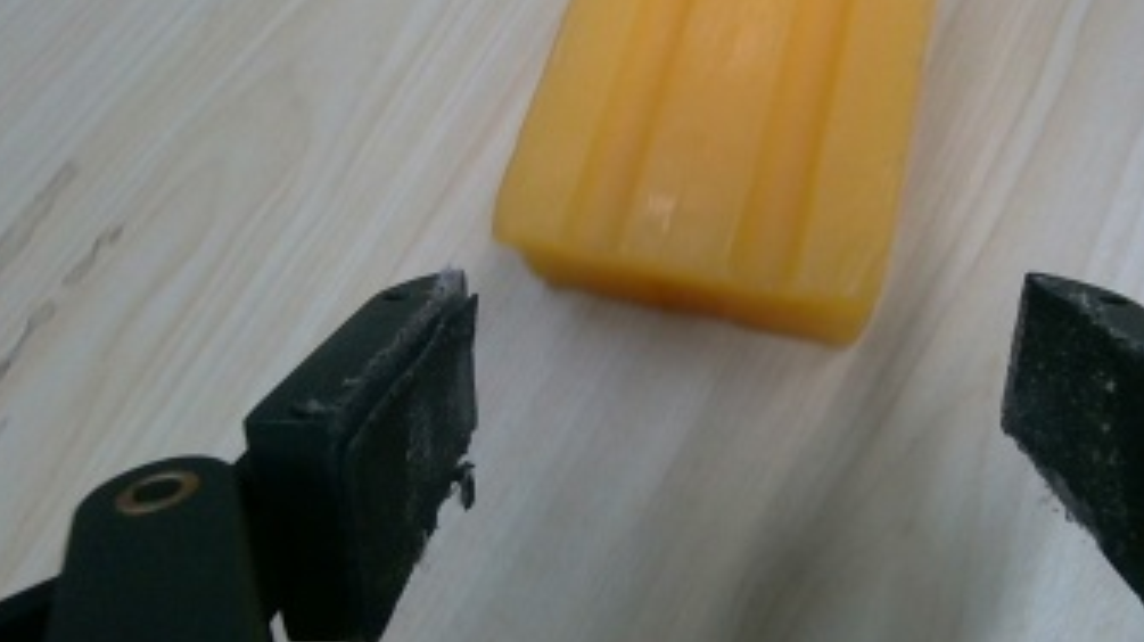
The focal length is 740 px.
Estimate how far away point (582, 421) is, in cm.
15.1
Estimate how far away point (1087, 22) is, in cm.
16.5
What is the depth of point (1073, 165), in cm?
15.5
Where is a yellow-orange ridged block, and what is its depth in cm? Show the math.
Location: (705, 175)
Edges: (563, 35), (914, 105)
Apparent size = sqrt((914 - 563)^2 + (105 - 35)^2) = 358 px
Physical size: about 6.8 cm
Distance = focal length * physical size / apparent size = 740 * 6.8 / 358 = 14.1 cm
